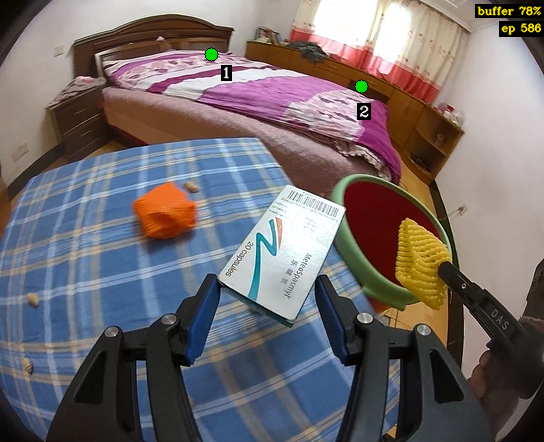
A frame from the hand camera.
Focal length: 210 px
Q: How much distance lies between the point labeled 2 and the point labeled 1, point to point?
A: 1955 mm
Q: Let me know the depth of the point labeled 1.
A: 1663 mm
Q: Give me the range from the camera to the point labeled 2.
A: 2183 mm
